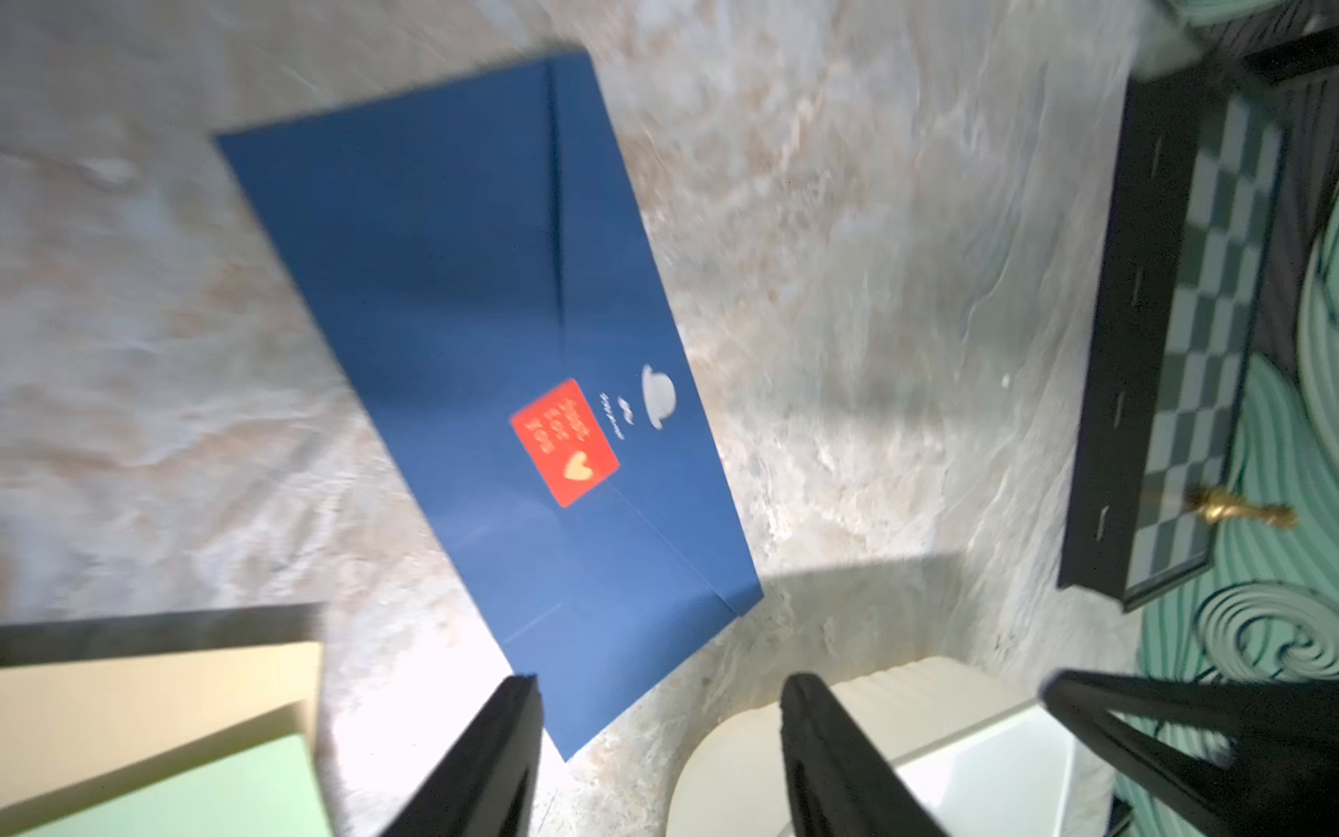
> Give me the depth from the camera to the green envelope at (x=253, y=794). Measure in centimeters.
Approximately 13.6 cm.
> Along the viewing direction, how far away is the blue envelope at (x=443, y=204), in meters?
Approximately 0.144 m.
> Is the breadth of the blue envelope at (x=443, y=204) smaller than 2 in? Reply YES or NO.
NO.
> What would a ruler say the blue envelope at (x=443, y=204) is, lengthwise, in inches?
Approximately 8.7 in.
